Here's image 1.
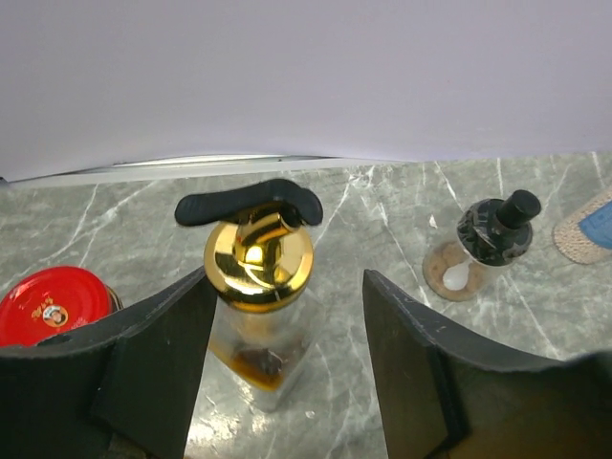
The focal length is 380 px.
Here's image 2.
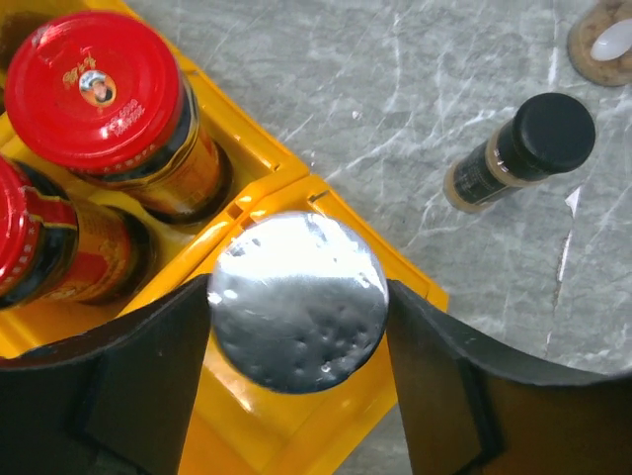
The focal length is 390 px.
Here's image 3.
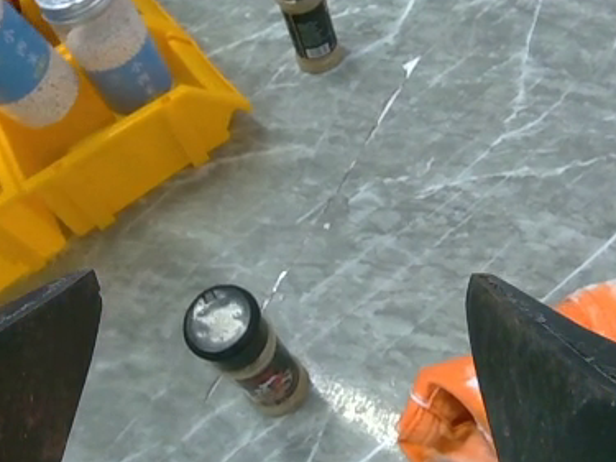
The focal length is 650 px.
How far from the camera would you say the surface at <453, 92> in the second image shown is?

Around 30.0 centimeters.

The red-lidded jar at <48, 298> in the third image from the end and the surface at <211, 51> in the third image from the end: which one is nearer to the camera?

The red-lidded jar at <48, 298> in the third image from the end.

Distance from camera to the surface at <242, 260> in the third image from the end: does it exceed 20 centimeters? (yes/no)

No.

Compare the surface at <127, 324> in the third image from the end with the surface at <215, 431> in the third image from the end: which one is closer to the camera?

The surface at <127, 324> in the third image from the end.

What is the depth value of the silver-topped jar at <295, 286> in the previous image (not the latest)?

Around 12.1 centimeters.

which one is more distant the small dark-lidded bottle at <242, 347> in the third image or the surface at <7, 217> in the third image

The surface at <7, 217> in the third image.

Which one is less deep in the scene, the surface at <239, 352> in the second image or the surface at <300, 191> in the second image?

The surface at <239, 352> in the second image.

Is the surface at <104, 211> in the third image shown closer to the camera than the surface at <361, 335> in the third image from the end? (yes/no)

No.

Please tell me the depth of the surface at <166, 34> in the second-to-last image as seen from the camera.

Around 29.9 centimeters.

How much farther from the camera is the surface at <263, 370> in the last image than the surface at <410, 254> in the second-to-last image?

6.8 centimeters.

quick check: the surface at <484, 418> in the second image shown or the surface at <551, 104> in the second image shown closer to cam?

The surface at <484, 418> in the second image shown.

